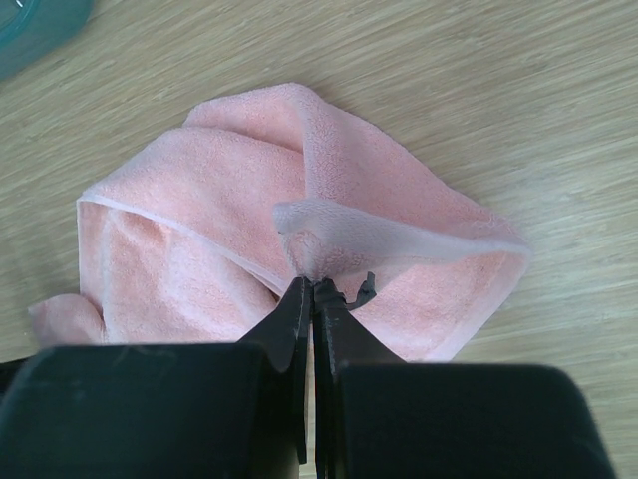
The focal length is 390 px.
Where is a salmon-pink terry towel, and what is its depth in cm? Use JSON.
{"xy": [275, 187], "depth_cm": 29.1}
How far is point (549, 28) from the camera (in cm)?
25.4
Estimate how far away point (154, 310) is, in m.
0.347
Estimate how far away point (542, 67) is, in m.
0.259
